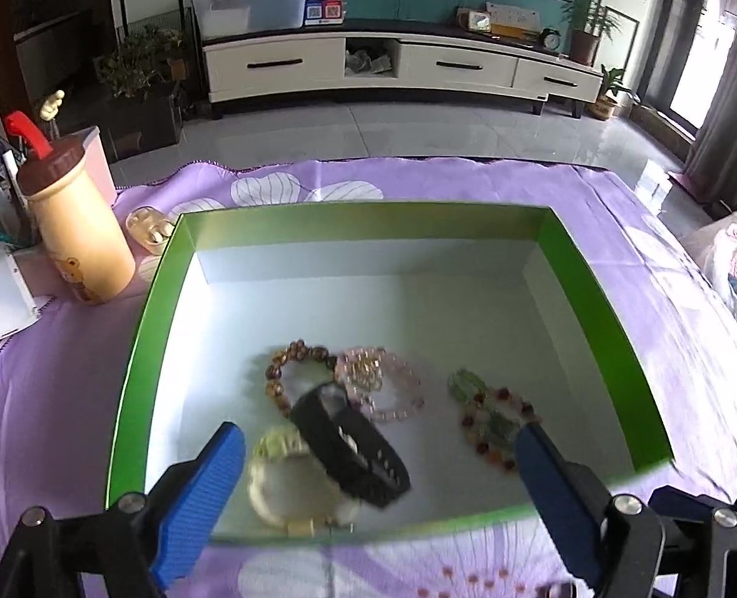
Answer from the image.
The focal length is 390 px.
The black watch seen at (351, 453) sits 6.4 inches from the camera.
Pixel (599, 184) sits 17.8 inches from the camera.
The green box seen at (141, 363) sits 7.0 inches from the camera.
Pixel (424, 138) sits 56.8 inches from the camera.
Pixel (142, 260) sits 12.5 inches from the camera.
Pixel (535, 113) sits 70.3 inches from the camera.
